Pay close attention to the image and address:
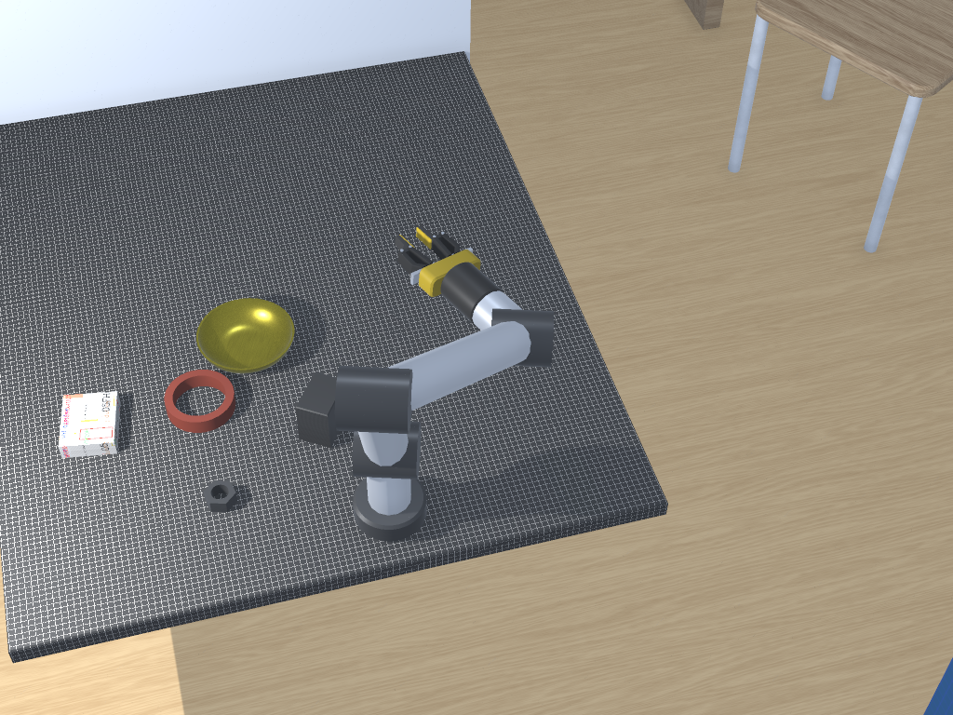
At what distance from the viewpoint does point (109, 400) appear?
6.833ft

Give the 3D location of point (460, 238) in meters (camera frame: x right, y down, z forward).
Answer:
(-0.026, -0.192, 2.355)

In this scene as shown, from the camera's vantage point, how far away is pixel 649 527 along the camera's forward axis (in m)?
2.735

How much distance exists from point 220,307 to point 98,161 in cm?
45.2

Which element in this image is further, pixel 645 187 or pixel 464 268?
pixel 645 187

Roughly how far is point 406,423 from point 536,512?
0.414 metres

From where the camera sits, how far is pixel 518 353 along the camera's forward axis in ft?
6.207

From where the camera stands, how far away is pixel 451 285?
1.992 metres

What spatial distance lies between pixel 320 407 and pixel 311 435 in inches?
2.25

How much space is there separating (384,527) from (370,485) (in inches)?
2.51

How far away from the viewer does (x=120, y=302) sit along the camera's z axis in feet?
7.382

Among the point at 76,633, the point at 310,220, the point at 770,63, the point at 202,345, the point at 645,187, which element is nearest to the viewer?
the point at 76,633

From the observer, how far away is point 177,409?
2.079m

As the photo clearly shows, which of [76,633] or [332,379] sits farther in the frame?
[332,379]

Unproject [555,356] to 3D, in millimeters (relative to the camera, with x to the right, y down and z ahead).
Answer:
(118, -2, 2189)

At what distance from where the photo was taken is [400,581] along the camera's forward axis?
2648 millimetres

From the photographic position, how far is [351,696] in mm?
2492
